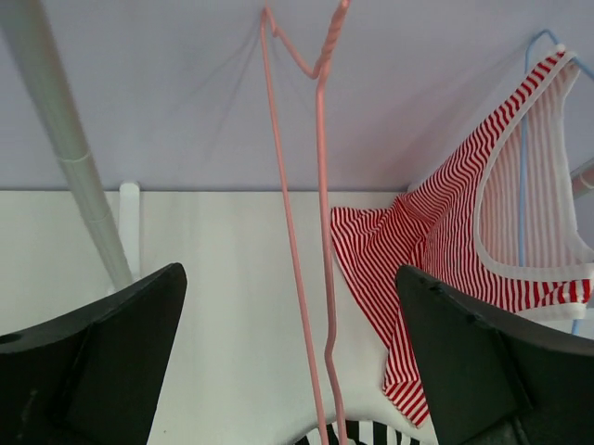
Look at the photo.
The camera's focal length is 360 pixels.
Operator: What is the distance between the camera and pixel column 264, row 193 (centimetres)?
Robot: That's 65.9 centimetres.
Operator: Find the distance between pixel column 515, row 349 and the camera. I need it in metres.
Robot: Roughly 0.070 metres.
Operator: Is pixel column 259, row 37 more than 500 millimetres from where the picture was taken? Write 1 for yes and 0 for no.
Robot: 0
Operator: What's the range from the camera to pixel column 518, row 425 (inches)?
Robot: Its depth is about 2.8 inches.
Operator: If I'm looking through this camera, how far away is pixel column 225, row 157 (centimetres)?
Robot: Depth: 56.2 centimetres.
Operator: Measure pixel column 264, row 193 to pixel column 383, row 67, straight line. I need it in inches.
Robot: Estimated: 12.0 inches.
